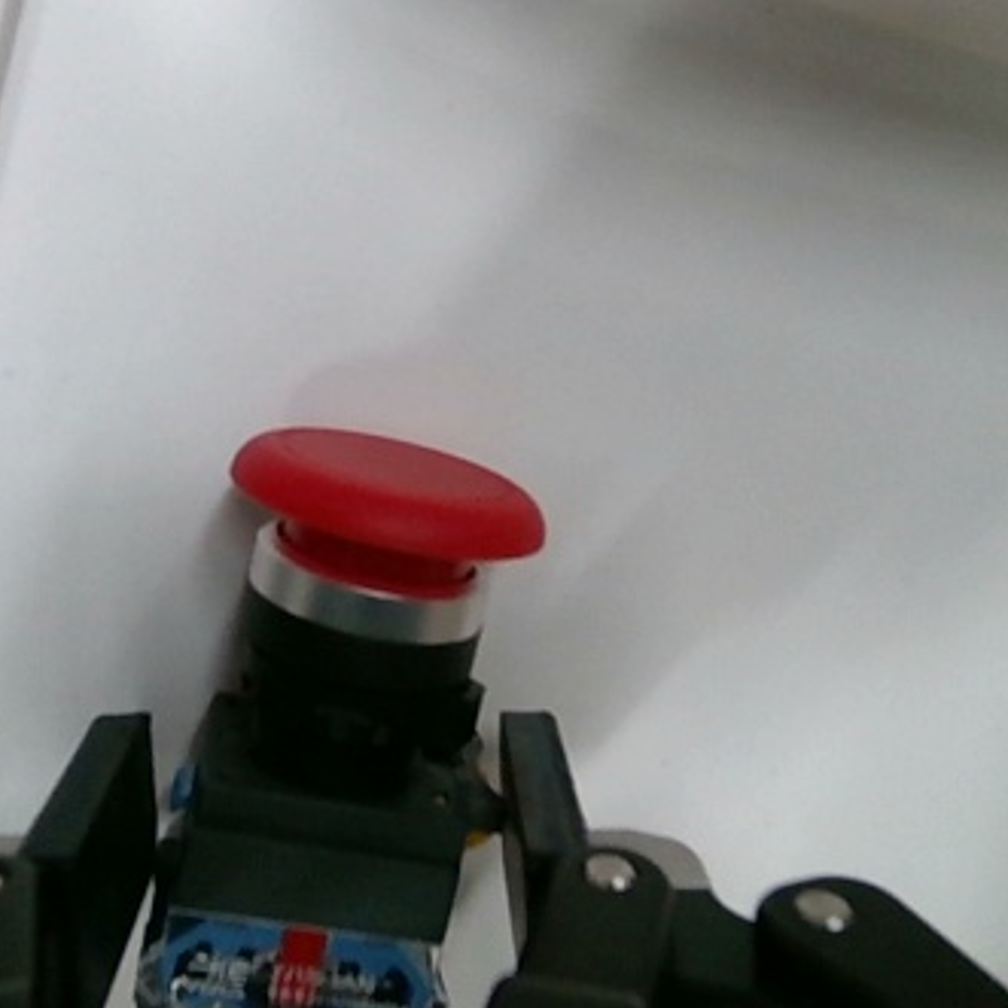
How long do you think the red-capped push button is? In inches, please. Use a full sentence. In real life, the red-capped push button is about 1.5 inches long.
Give me the range from the camera to the red-capped push button. In inches, please. Use a full sentence. The photo places the red-capped push button at a depth of 5.3 inches.
